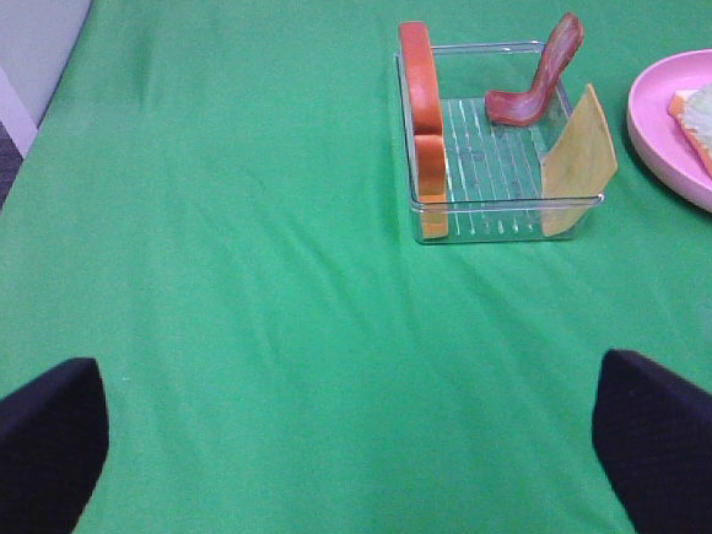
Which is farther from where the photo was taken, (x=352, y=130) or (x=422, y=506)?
(x=352, y=130)

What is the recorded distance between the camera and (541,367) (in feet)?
1.290

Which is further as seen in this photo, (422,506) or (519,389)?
(519,389)

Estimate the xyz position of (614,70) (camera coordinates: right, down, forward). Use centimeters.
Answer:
(24.7, -18.8, 57.9)

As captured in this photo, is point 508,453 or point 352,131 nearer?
point 508,453

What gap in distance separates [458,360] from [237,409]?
14.4 cm

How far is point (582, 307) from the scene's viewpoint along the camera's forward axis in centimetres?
42.0

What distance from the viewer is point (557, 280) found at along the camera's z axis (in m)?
0.433

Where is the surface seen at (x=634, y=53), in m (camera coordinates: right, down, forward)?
(0.273, -0.210, 0.594)

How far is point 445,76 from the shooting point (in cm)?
58.0

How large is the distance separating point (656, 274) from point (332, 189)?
0.249m

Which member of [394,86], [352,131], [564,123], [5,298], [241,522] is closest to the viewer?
[241,522]

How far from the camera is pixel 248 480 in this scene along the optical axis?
355mm

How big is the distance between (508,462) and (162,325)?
0.240 metres

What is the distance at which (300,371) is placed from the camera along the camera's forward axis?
1.296ft

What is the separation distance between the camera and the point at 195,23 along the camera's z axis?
64.6 centimetres

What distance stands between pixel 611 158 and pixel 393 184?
0.547ft

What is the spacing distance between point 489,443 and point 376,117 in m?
0.308

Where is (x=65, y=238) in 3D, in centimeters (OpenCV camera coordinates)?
(-22.4, -2.2, 46.7)

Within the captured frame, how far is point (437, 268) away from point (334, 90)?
0.229 m

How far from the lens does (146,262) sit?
0.452m

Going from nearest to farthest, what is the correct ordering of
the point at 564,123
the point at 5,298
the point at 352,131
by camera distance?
the point at 5,298, the point at 564,123, the point at 352,131

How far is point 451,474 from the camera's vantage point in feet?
1.163
